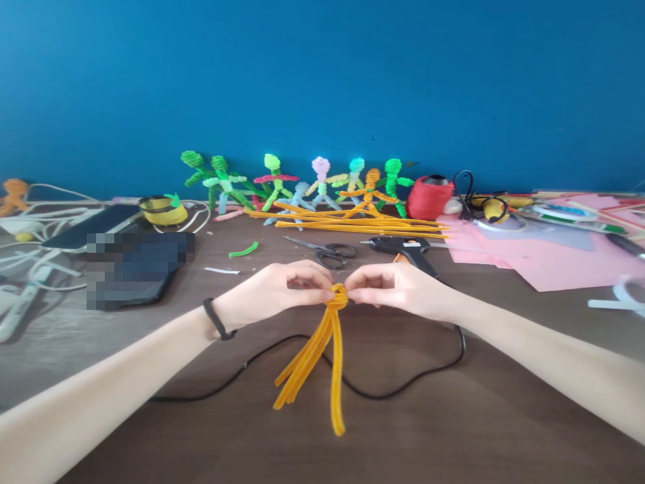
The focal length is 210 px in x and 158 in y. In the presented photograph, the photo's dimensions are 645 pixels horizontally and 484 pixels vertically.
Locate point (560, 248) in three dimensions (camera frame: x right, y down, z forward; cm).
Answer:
(37.1, 1.3, 31.5)

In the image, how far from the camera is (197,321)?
0.173 meters

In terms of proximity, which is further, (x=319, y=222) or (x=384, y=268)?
(x=319, y=222)

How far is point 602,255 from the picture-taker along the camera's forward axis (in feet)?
0.977

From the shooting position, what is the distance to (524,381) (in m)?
0.192

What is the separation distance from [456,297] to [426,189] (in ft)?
0.817

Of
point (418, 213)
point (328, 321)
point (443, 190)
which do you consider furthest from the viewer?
point (418, 213)

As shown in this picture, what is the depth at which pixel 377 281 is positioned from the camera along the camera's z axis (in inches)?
9.39

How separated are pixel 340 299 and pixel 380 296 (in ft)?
0.129

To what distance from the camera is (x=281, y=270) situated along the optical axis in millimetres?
210

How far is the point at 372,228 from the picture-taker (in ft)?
1.237

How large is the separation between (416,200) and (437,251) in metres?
0.127

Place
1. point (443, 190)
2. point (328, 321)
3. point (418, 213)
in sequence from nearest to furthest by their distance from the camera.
point (328, 321) → point (443, 190) → point (418, 213)

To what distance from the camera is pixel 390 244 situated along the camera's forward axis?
32.1 cm

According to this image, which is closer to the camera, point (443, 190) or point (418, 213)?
point (443, 190)

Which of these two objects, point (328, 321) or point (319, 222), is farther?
point (319, 222)

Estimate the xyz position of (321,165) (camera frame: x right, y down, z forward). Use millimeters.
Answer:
(1, -175, 372)

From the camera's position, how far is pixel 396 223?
0.379 meters

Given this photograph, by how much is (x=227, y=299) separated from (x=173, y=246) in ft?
0.702

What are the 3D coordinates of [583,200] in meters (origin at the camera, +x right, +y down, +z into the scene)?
(0.510, -0.107, 0.393)

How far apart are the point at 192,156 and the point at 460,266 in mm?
487

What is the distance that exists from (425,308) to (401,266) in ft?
0.175

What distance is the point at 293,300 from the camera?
0.190 meters
